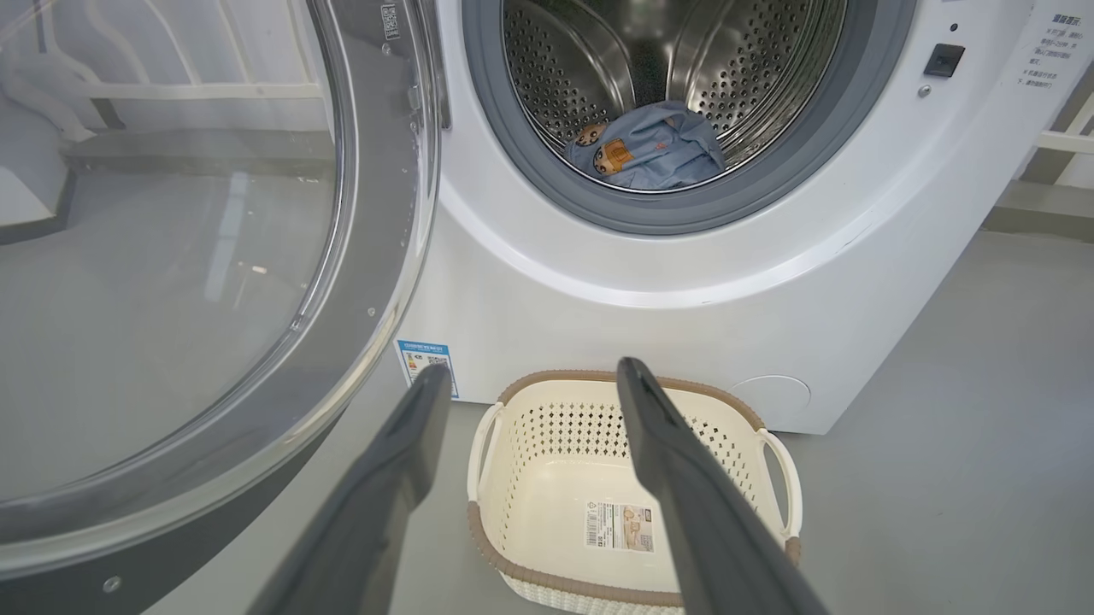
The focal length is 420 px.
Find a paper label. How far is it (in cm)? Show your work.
Position in the image: (617, 522)
Edge pixels: (585, 524), (652, 529)
Size in the image = √((652 − 585)² + (529 − 524)²) = 67 px
Actual size ≈ 7.6 cm
Depth = focal length × actual size / size in the image = 420 × 7.6 / 67 = 47.6 cm
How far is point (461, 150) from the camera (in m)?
0.359
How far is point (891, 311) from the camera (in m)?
0.398
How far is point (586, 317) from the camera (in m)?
0.450
